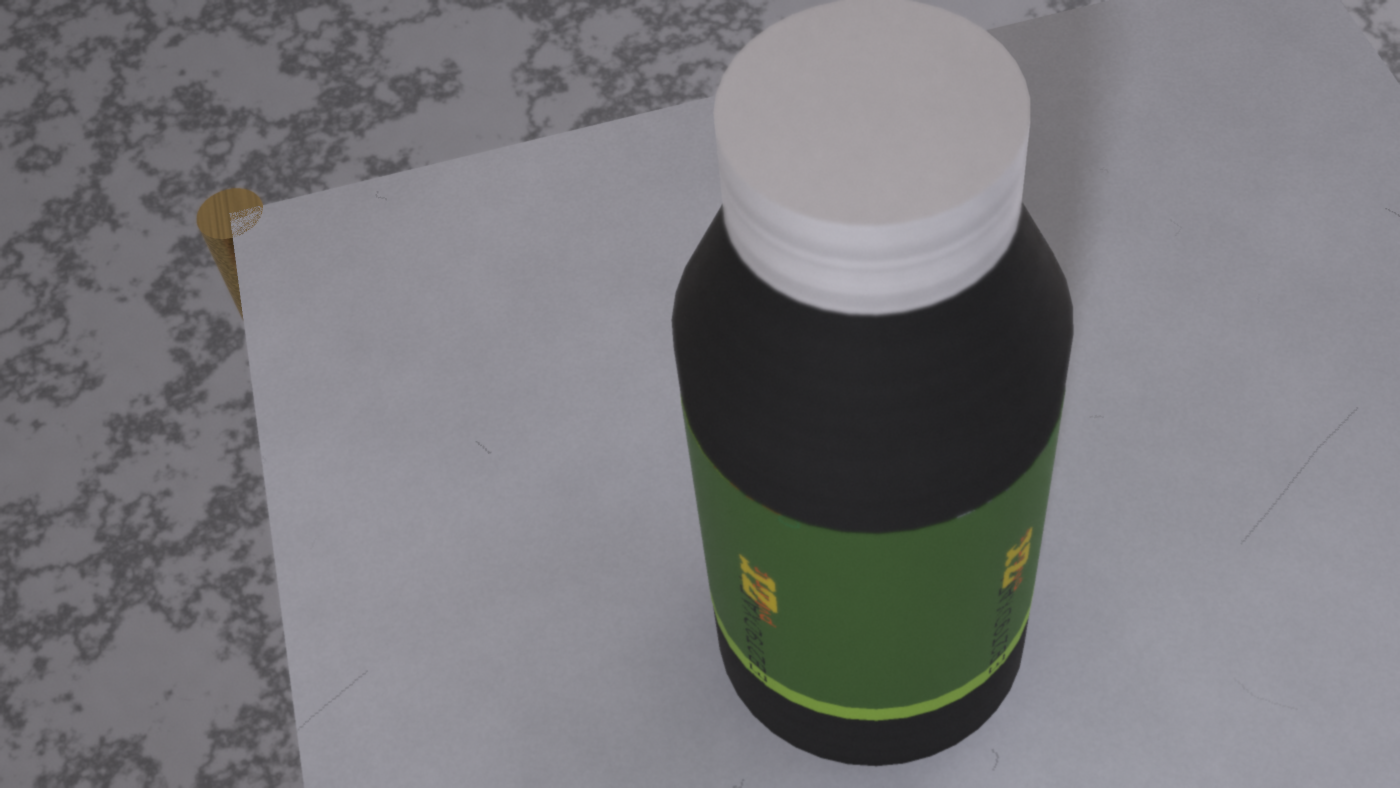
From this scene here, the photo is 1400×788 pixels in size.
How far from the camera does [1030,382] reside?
0.180 metres

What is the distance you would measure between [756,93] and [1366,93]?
17.5cm

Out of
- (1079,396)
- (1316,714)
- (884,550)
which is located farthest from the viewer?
(1079,396)

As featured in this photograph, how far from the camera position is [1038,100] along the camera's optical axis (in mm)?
308

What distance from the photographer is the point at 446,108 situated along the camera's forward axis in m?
2.157

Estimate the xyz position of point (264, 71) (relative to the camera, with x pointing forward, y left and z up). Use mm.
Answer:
(2222, 556, 412)

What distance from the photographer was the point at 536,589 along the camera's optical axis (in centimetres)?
25.8

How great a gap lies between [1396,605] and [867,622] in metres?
0.089

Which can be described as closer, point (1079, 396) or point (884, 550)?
point (884, 550)

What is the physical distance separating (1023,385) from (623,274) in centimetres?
12.3

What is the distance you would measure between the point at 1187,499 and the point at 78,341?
74.74 inches

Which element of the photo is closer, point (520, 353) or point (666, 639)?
point (666, 639)

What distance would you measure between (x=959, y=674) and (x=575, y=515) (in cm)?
7.1

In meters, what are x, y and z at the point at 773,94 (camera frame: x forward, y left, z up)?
(0.168, -0.007, 0.029)

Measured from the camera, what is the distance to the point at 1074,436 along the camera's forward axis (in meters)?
0.266

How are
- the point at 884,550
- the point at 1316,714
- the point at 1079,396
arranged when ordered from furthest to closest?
the point at 1079,396, the point at 1316,714, the point at 884,550

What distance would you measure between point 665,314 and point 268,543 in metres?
1.594

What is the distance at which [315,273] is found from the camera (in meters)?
0.298

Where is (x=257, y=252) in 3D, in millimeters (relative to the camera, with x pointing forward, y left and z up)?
(301, 77, 24)

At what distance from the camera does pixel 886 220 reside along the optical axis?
0.157 m

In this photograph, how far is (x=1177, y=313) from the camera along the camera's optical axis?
27.8 centimetres

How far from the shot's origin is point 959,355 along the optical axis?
173mm
